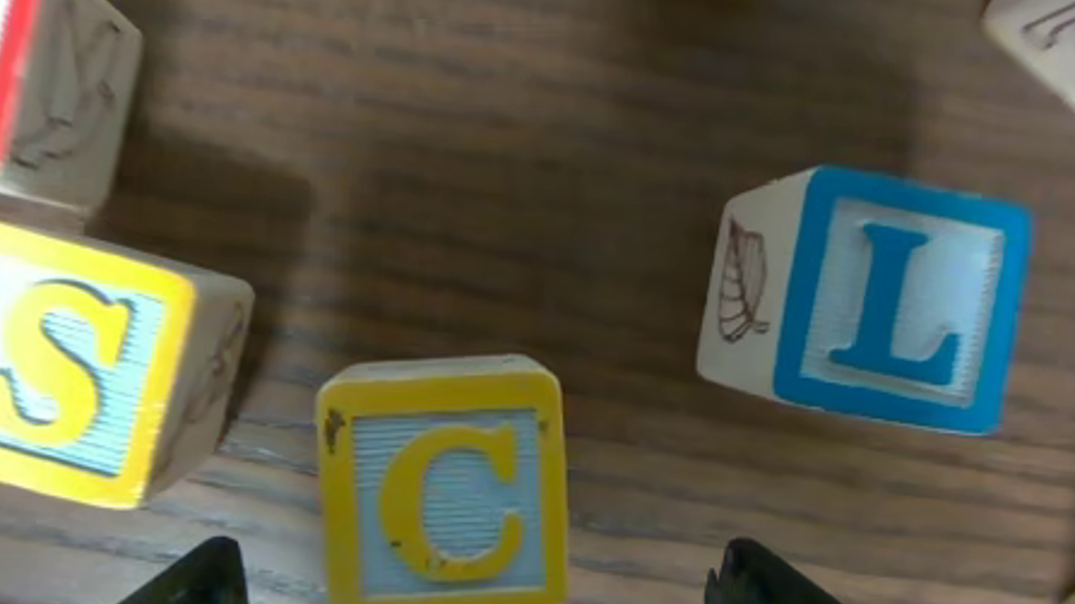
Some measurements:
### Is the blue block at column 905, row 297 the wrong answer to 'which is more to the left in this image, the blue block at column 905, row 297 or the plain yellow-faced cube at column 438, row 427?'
yes

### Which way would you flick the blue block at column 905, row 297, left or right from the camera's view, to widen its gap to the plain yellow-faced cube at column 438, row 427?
right

